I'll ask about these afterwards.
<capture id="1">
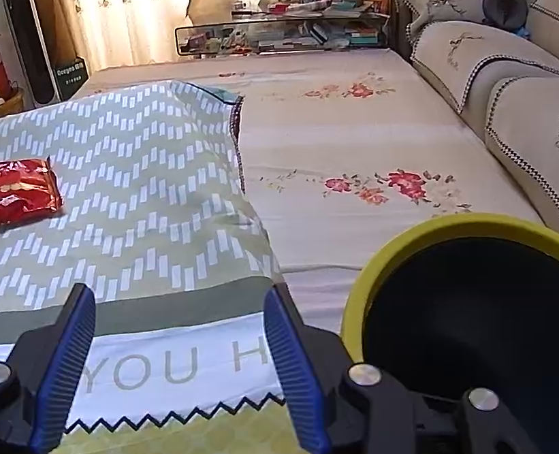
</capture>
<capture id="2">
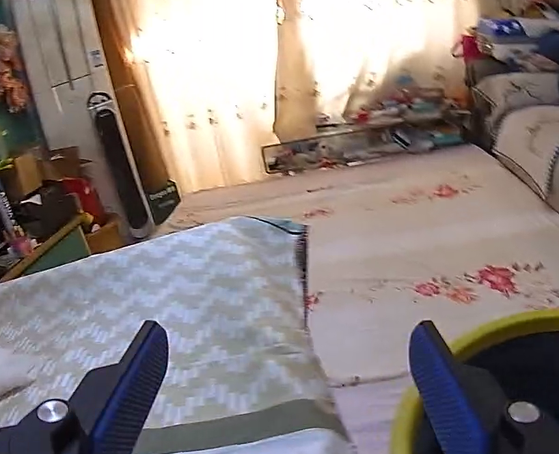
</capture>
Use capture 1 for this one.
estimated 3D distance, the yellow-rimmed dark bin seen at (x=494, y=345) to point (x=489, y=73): 127 cm
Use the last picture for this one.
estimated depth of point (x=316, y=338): 111 cm
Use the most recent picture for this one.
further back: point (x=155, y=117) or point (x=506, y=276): point (x=155, y=117)
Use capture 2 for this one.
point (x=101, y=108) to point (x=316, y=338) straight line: 193 cm
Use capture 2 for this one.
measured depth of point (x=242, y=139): 291 cm
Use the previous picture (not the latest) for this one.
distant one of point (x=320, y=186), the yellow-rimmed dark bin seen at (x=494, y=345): point (x=320, y=186)
